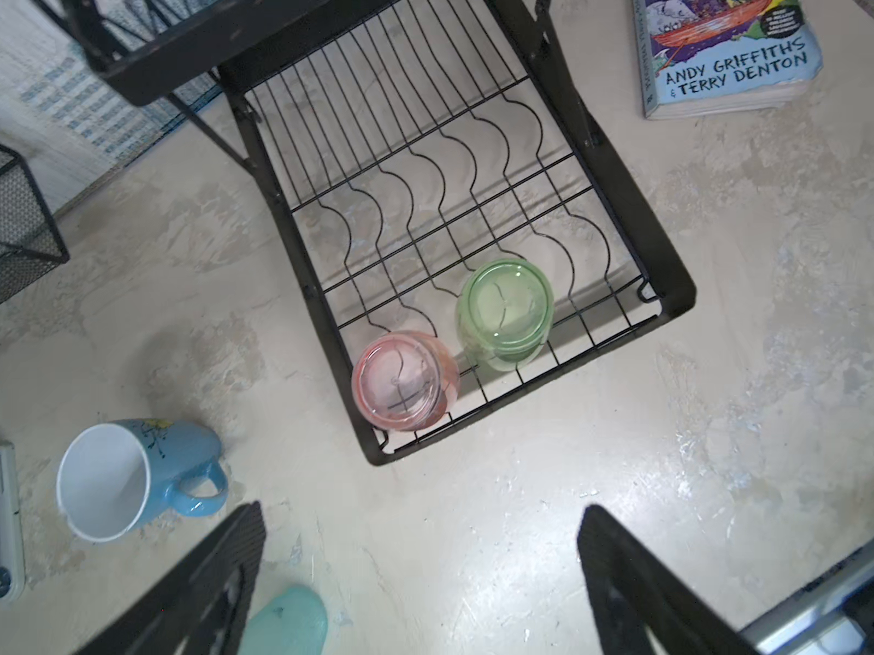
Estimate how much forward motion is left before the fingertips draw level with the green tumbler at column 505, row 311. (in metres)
0.165
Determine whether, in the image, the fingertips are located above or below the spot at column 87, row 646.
above
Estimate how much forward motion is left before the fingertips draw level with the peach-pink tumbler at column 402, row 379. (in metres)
0.146
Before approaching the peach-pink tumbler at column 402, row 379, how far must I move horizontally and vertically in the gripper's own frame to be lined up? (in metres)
left 0.014; down 0.062
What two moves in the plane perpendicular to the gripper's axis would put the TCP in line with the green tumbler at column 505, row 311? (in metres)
right 0.057; down 0.022
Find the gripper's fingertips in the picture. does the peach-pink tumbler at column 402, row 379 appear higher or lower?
higher
